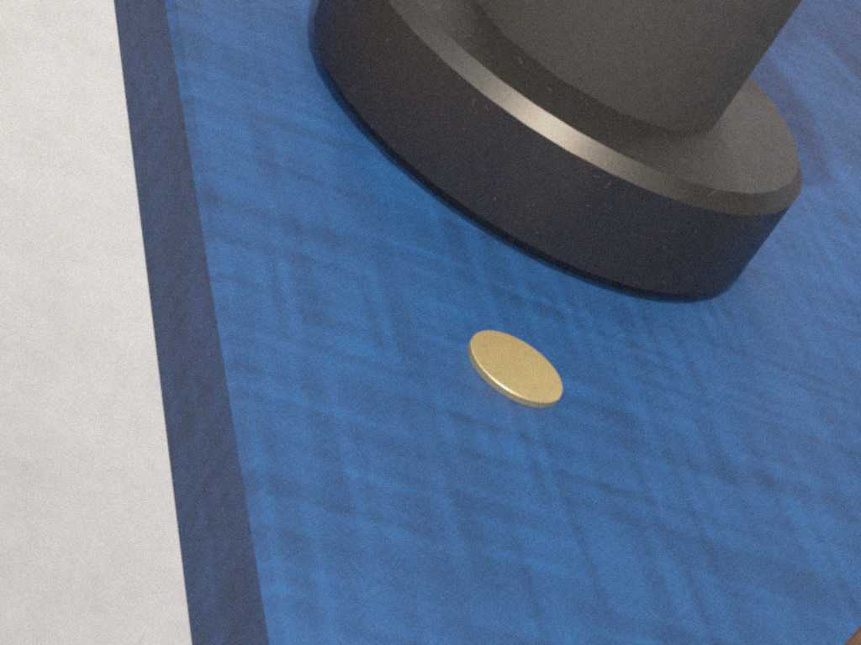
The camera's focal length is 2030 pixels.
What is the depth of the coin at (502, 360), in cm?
46.4
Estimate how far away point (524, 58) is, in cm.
51.2
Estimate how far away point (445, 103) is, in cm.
49.7
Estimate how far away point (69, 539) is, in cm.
139.6
